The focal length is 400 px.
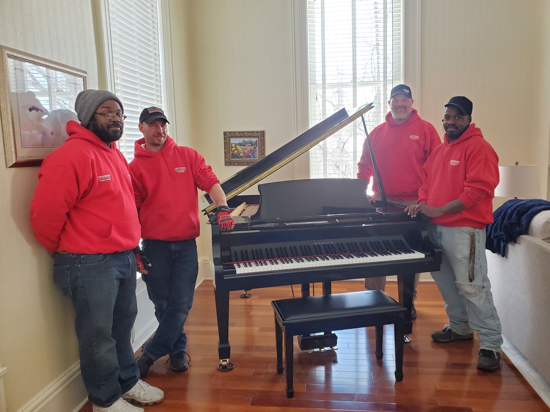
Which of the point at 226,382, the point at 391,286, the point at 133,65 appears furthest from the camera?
the point at 391,286

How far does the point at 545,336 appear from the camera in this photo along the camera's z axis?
2.26 metres

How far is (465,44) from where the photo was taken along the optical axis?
4.04 m

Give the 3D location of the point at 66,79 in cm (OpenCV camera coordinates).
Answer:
(-116, -70, 223)

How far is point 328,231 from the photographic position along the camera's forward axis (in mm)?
2459

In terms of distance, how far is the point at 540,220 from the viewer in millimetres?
2410

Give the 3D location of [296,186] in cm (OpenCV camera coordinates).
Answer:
(14, -13, 268)

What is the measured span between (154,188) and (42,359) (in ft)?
3.61

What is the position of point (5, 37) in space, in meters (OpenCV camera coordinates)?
(-1.22, -0.77, 1.82)

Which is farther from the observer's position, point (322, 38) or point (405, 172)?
point (322, 38)

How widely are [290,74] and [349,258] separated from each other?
2.59 metres

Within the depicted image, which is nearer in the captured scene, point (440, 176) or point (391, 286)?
point (440, 176)

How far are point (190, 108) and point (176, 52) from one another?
2.00ft

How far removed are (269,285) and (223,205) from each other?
0.56 meters

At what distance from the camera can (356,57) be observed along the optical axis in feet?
14.1

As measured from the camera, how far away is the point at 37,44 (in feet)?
6.66

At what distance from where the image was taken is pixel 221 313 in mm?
2432

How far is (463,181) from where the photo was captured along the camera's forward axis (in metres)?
2.48

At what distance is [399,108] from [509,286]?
1547mm

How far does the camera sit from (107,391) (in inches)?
80.9

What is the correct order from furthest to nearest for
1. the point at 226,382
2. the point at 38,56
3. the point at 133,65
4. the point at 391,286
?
the point at 391,286, the point at 133,65, the point at 226,382, the point at 38,56

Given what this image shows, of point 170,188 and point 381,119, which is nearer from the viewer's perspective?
point 170,188

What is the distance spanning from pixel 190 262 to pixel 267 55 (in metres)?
2.67
